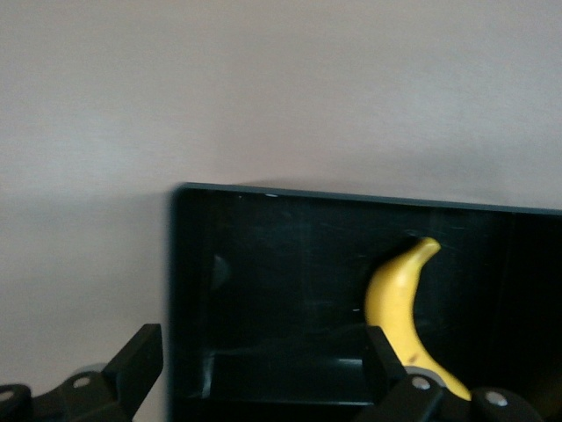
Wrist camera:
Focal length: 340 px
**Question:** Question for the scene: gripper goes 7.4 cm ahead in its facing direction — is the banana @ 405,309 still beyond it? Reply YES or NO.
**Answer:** YES

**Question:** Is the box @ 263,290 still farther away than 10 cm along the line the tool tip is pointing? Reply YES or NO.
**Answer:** YES

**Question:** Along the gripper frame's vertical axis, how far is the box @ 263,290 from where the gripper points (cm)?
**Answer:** down 2.6 cm

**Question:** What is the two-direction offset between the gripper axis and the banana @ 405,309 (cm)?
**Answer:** right 11.8 cm, down 3.4 cm

